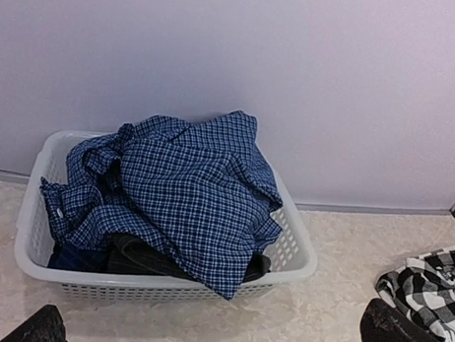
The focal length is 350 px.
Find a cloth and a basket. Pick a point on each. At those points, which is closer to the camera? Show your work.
Cloth: at (168, 181), depth ≈ 34.2 cm
Basket: at (291, 253), depth ≈ 42.8 cm
Depths: 34.2 < 42.8
Closer to the camera: cloth
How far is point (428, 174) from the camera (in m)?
0.70
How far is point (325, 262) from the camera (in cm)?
53.9
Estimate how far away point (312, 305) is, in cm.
46.1
